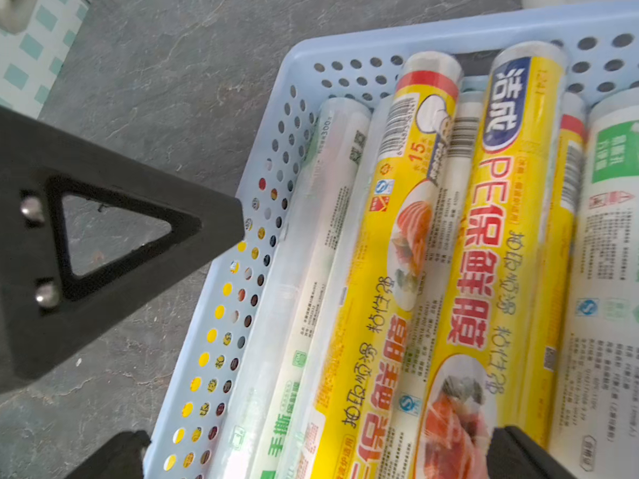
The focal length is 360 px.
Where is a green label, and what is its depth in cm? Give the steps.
Location: (635, 149)
Endpoints: (633, 121), (636, 175)
Span in the image = √((636 - 633)² + (175 - 121)²) = 54 px
Real span ≈ 2.9 cm
Distance = focal length · real span / span in the image = 360 · 2.9 / 54 = 19.3 cm
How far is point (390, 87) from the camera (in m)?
0.27
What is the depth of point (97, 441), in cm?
33.9
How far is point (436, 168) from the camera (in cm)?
20.8
